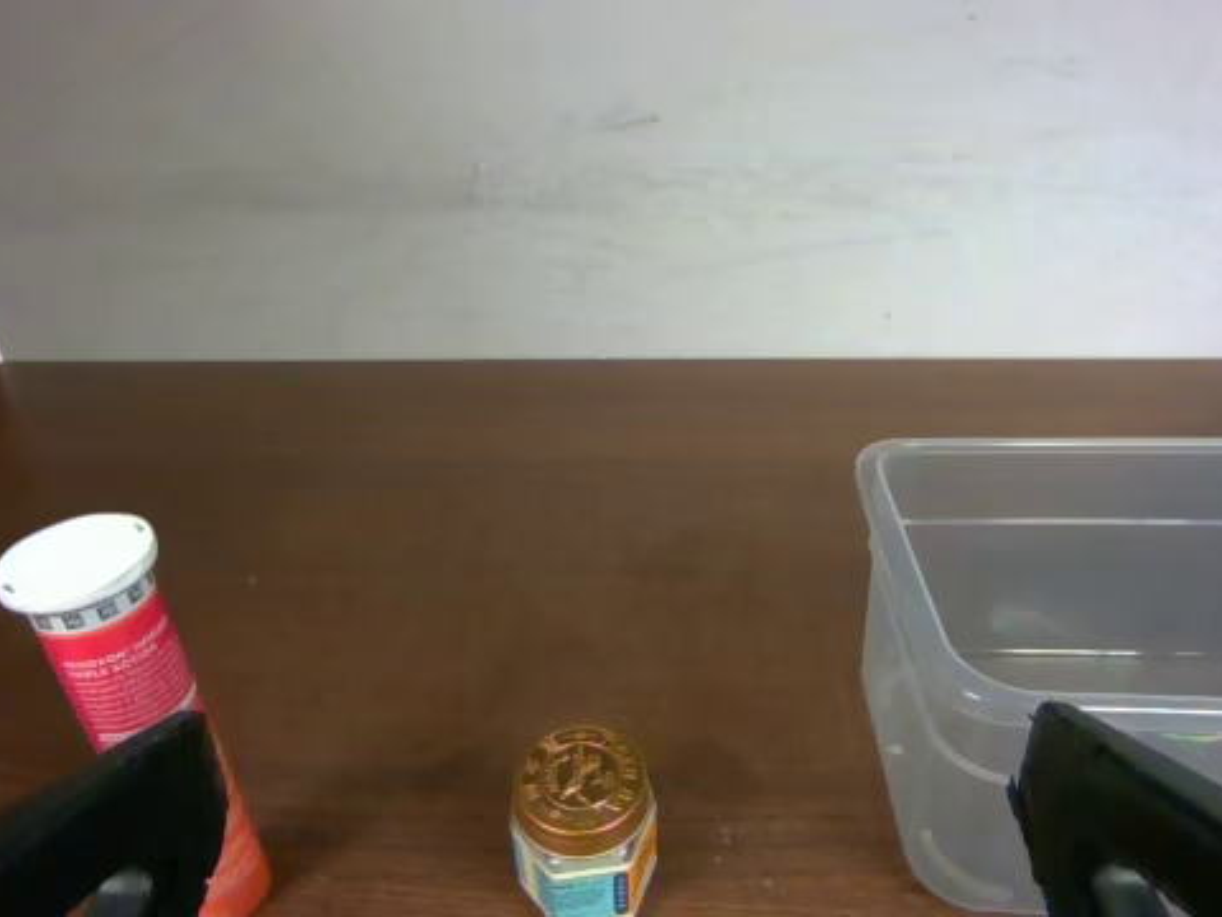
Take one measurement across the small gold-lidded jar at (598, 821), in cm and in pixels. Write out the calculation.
Real size ≈ 4.2 cm
Endpoints: (512, 821), (655, 821)
Size in the image = 655 − 512 = 143 px
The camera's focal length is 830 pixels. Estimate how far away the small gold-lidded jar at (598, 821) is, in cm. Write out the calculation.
Depth = focal length × real size ÷ size in the image = 830 × 4.2 ÷ 143 = 24.4 cm
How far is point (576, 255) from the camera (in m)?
0.616
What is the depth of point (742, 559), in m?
0.419
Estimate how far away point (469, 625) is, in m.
0.382
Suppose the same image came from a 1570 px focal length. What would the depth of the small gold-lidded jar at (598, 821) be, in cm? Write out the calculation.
Depth = focal length × real size ÷ size in the image = 1570 × 4.2 ÷ 143 = 46.1 cm
